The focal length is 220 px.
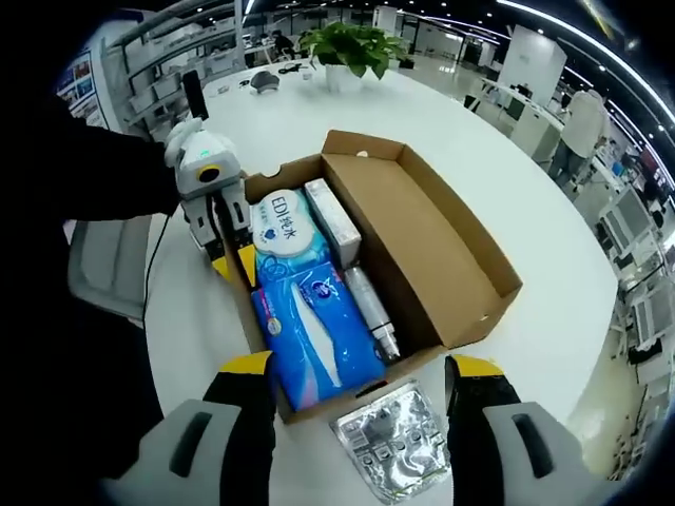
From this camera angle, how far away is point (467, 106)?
2688 millimetres

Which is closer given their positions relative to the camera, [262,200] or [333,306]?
[333,306]

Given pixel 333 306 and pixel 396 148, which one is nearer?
pixel 333 306

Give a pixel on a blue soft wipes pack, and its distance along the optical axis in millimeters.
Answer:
(314, 337), 201 millimeters

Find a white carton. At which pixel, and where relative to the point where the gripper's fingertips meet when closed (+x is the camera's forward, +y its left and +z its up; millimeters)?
(333, 221), offset (134, 36, 98)

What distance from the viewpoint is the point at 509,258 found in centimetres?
33.7

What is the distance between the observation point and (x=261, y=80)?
651 mm

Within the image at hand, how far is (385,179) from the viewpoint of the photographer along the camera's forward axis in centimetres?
31.3

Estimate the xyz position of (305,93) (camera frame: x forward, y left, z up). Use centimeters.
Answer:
(66.4, 18.9, 62.9)

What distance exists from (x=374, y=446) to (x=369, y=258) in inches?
9.06

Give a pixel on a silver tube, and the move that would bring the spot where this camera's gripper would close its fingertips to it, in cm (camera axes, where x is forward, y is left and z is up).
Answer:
[371,311], offset (11.8, -0.8, -0.6)

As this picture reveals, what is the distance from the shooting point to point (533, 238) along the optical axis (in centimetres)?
37.2

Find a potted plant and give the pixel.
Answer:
[353, 47]

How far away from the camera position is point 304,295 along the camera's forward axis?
0.22 meters

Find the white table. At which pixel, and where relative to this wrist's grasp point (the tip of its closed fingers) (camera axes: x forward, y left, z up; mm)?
(527, 190), offset (339, -478, 246)

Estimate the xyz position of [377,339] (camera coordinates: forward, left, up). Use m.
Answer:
(0.237, -0.025, -0.092)

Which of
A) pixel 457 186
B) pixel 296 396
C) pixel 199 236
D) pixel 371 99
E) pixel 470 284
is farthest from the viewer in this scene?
pixel 371 99

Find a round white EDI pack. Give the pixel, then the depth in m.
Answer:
(283,222), 0.259 m

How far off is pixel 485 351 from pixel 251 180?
15.81 inches

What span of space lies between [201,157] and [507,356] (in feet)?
1.46

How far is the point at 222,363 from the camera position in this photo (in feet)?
0.73

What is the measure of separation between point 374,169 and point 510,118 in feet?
16.22

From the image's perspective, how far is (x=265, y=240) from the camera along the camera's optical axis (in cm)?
24.6
